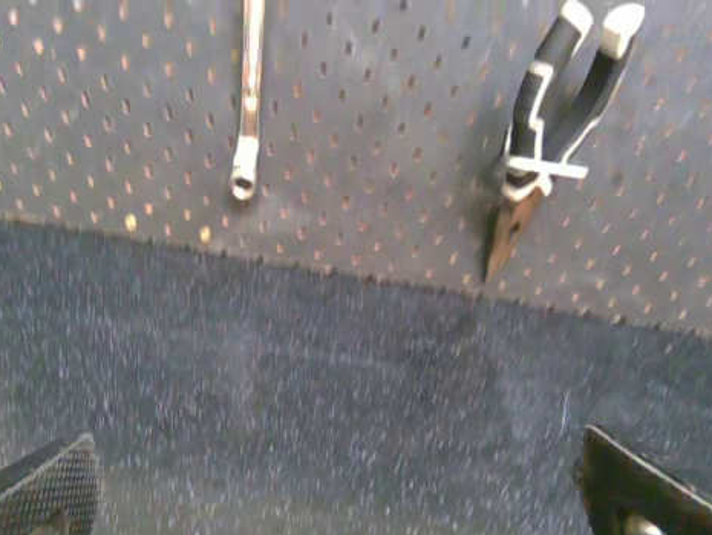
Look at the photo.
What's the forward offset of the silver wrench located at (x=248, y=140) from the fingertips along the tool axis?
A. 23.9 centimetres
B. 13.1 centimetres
A. 23.9 centimetres
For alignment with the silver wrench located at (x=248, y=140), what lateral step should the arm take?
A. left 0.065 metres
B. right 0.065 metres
A. left 0.065 metres
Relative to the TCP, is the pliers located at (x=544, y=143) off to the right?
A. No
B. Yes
B. Yes
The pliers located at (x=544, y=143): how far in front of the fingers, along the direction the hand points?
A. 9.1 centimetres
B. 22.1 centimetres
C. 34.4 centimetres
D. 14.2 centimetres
B. 22.1 centimetres
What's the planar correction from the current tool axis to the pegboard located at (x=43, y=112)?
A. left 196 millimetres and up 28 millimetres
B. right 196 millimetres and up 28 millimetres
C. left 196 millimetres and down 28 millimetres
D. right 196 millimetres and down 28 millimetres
A. left 196 millimetres and up 28 millimetres
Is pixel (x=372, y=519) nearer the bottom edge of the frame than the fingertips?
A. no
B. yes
B. yes
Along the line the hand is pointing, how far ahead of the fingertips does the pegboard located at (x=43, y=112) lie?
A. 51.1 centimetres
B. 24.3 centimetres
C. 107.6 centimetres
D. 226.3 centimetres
B. 24.3 centimetres
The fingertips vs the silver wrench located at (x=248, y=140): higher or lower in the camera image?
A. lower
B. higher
A. lower
